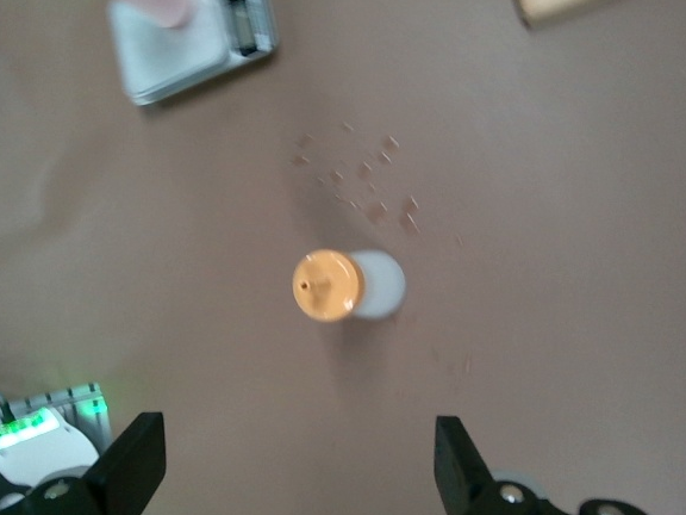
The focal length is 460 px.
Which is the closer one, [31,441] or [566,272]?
[566,272]

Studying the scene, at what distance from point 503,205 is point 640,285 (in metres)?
0.144

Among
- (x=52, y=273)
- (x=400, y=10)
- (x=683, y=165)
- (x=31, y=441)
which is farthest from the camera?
(x=52, y=273)

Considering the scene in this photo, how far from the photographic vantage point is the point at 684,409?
41.7 centimetres

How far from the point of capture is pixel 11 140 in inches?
26.25

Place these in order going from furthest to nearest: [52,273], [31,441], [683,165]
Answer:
1. [52,273]
2. [31,441]
3. [683,165]

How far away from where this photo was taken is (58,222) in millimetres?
635

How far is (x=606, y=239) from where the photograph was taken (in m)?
0.441

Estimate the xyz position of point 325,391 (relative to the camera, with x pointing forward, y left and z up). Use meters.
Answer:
(0.514, 0.019, -0.150)

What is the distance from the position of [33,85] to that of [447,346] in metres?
0.681

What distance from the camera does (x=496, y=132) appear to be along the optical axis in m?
0.473

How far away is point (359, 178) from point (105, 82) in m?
0.391

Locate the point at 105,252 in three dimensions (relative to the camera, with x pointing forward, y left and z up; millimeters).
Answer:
(610, 319, 7)

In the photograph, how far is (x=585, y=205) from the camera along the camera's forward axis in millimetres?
447

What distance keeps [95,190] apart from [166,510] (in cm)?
42.8

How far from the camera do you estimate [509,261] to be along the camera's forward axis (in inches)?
18.30

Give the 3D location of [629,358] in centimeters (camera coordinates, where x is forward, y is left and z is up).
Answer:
(43.1, -26.7, -9.4)

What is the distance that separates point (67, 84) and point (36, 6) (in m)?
0.139

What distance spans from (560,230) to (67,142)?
64.3cm

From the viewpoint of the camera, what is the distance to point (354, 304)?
0.346 meters

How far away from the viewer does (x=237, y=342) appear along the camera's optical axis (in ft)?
1.798

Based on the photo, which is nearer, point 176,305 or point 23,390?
point 176,305

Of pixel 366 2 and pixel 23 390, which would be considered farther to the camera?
pixel 23 390
